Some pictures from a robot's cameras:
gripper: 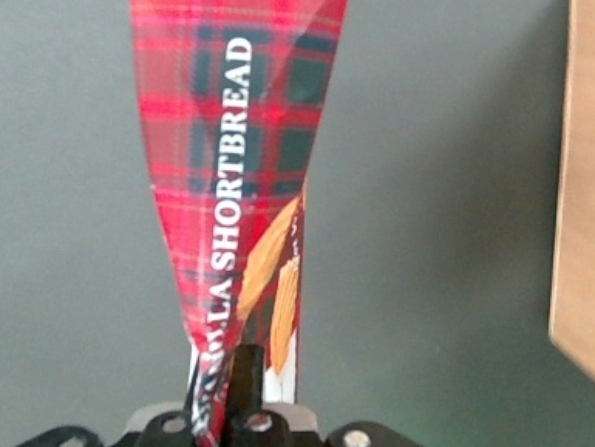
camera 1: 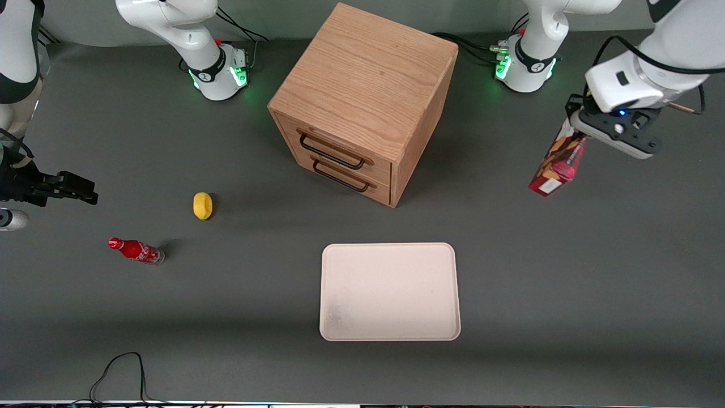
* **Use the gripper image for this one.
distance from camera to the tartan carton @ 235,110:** 4.0 in
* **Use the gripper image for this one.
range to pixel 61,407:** 24.1 in
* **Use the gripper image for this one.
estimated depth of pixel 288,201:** 4.3 in
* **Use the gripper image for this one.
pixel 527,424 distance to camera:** 26.5 in
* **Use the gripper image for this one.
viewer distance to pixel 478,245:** 23.9 in
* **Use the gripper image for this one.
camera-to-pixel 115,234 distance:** 22.3 in
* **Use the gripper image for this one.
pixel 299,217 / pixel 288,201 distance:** 3.2 in
